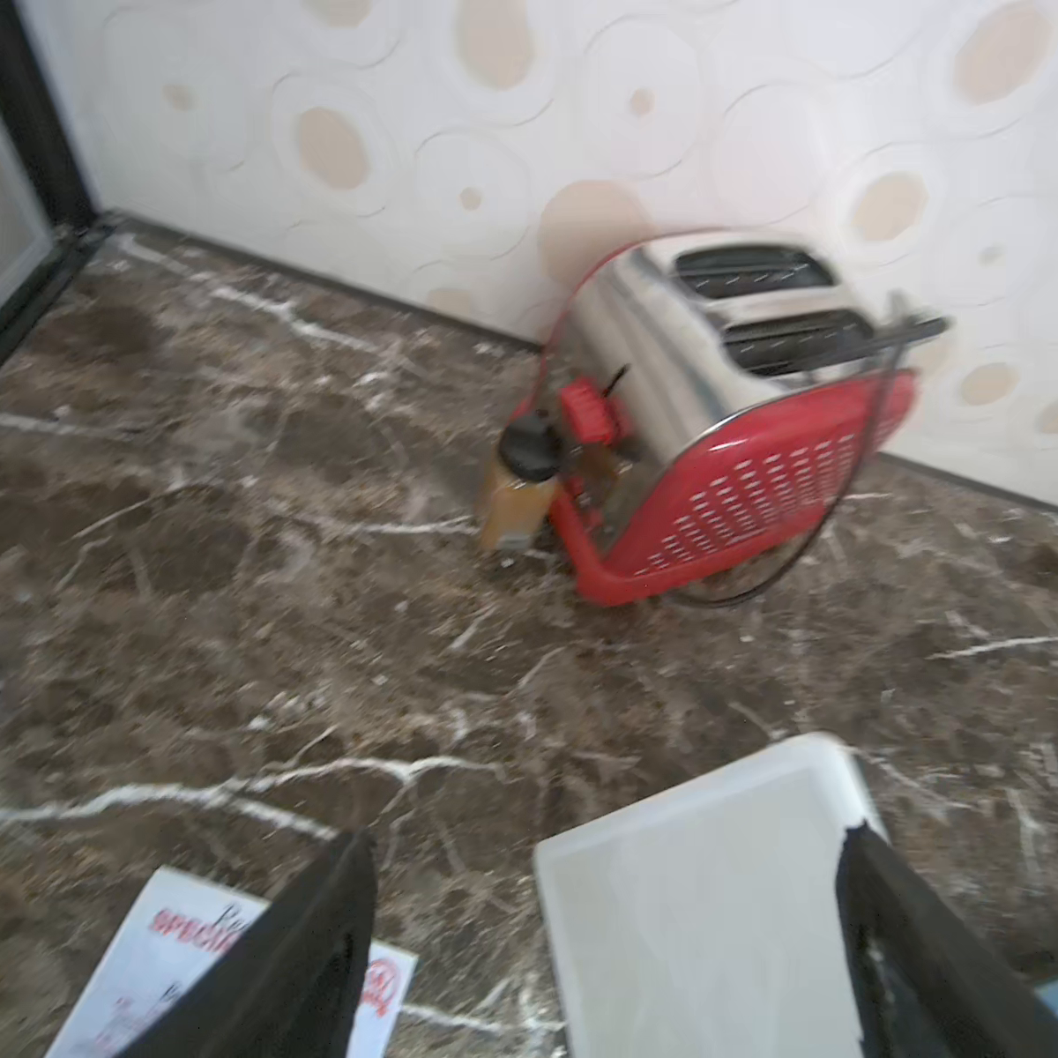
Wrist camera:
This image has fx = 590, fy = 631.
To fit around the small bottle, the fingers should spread 48 millimeters.
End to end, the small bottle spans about 105 millimeters.
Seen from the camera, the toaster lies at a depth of 345 millimeters.
